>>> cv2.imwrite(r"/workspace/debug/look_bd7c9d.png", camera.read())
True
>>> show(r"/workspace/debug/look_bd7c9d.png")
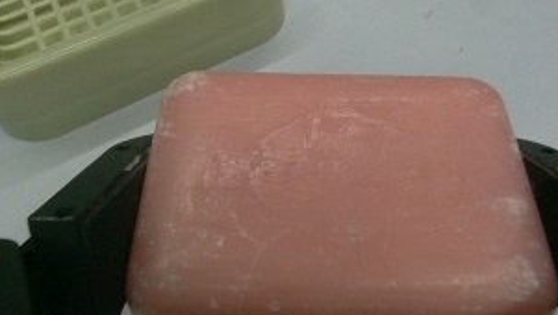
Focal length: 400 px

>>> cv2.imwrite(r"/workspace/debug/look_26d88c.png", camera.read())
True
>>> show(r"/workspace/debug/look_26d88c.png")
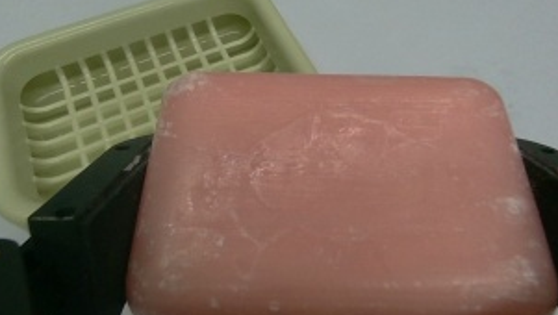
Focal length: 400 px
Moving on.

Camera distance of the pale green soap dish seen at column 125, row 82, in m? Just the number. 0.17
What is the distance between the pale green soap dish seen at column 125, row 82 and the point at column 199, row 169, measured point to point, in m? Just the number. 0.12
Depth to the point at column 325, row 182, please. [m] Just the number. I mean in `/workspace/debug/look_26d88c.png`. 0.07
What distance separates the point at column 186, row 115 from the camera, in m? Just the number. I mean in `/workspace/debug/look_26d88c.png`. 0.07
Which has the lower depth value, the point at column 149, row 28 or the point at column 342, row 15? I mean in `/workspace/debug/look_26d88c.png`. point at column 149, row 28
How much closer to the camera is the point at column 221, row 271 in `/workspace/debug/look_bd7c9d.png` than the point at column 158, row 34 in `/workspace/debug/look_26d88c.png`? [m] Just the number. 0.12
